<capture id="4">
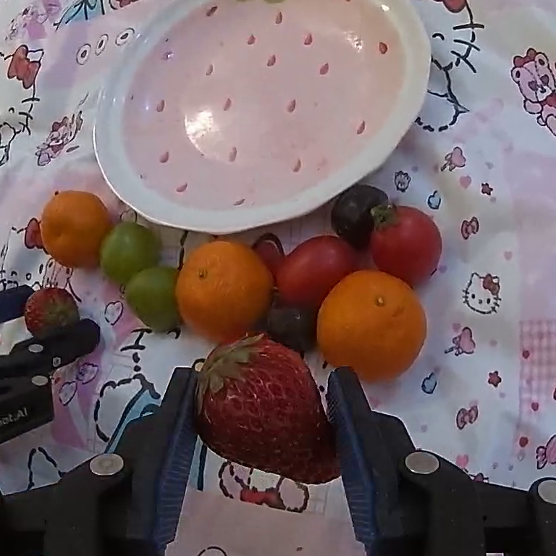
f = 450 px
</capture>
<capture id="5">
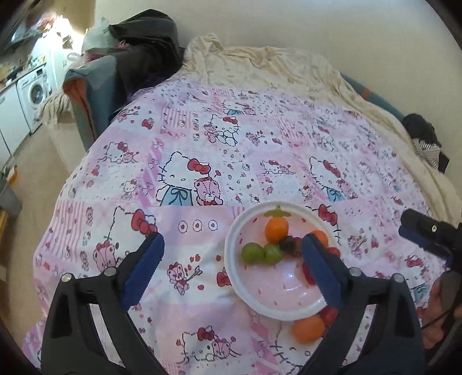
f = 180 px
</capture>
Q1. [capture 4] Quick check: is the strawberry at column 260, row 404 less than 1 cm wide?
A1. No

